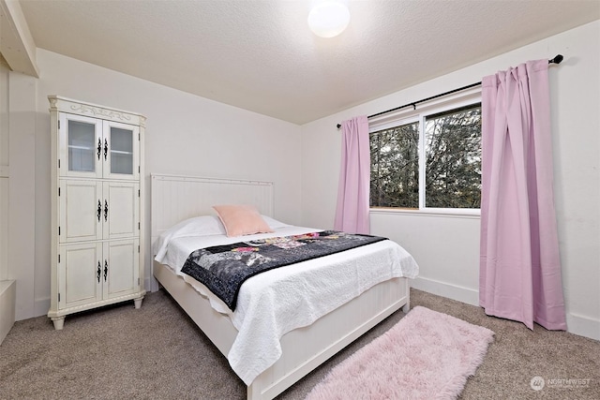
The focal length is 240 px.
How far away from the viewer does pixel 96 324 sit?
1929mm

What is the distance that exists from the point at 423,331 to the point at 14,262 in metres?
3.41

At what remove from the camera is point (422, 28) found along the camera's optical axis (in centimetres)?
183

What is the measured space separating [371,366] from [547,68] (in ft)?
8.66

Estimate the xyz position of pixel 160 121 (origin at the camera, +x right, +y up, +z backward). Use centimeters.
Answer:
(-160, 91, -273)

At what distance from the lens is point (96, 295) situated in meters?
2.02

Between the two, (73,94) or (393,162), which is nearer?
(73,94)

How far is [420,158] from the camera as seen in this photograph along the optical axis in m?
2.81

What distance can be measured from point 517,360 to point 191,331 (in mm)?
2266

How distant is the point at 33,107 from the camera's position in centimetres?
208

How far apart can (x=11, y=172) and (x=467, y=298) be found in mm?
4300

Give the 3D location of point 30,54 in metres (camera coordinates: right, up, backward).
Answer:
(-2.12, 1.14, -1.86)

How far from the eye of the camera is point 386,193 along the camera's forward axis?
3156mm

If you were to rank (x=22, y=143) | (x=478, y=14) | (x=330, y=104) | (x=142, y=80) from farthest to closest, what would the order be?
(x=330, y=104), (x=142, y=80), (x=22, y=143), (x=478, y=14)

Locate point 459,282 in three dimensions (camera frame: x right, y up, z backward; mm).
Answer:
(1638, -846, -2430)

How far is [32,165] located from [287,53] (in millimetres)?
2446

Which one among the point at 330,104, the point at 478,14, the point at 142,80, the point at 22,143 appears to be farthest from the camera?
the point at 330,104

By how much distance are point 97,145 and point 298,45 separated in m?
1.92

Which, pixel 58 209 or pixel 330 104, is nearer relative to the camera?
pixel 58 209

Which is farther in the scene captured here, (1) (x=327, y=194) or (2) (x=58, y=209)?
(1) (x=327, y=194)

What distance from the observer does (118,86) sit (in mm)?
2480

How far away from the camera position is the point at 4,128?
1961 mm

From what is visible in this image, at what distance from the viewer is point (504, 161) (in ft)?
6.85
